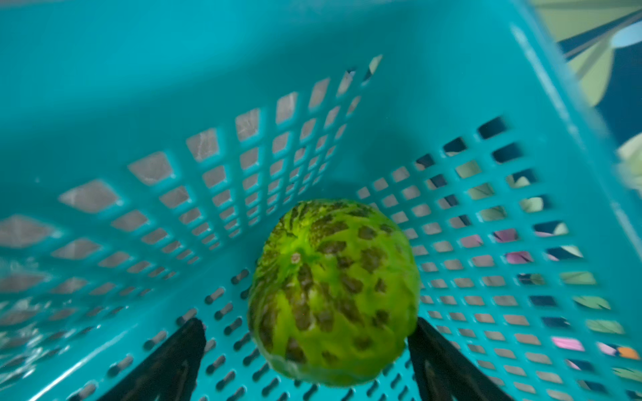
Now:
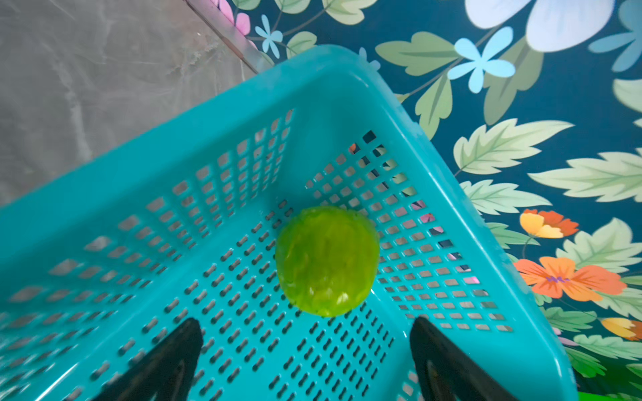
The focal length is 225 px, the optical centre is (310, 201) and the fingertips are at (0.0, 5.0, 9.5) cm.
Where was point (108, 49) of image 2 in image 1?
out of view
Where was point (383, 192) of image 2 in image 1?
[491, 222]
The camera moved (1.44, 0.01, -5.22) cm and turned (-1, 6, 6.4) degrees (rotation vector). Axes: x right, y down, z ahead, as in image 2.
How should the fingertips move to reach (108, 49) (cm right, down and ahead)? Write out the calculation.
Match in image 1: out of view, so can't triangulate
Depth: about 17.0 cm
Right of the camera: about -15.3 cm
Down from the camera: about -10.9 cm
Offset = (right, down, depth) - fingertips = (-15.3, -10.9, 17.0) - (0.0, 5.0, 9.5) = (-15.3, -15.9, 7.5) cm
If I closed now, would that point be between the fingertips? no
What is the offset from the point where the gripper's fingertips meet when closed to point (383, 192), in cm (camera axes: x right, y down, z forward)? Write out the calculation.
Match in image 1: (491, 222)
Lens distortion: small
With the camera's turn undone = (491, 222) rotated by (1, -6, -6.4) degrees = (456, 199)
Parallax in x = 456 - 383 = 73 px
Pixels from centre = 456 - 310 = 146 px
Depth = (focal length * move right - pixels from centre * move ahead) / parallax = (225 * 1.44 - 146 * (-5.22)) / 73 = (324 - (-762.12)) / 73 = 1086.12 / 73 = 14.9 cm
Right of the camera = (x - centre x) * depth / focal length = (383 - 310) * 14.9 / 225 = 4.8 cm
Down from the camera = (y - centre y) * depth / focal length = (192 - 201) * 14.9 / 225 = -0.6 cm
Offset = (right, down, depth) - fingertips = (4.8, -0.6, 14.9) - (0.0, 5.0, 9.5) = (4.8, -5.6, 5.4) cm
If I closed now, would that point be between the fingertips? no
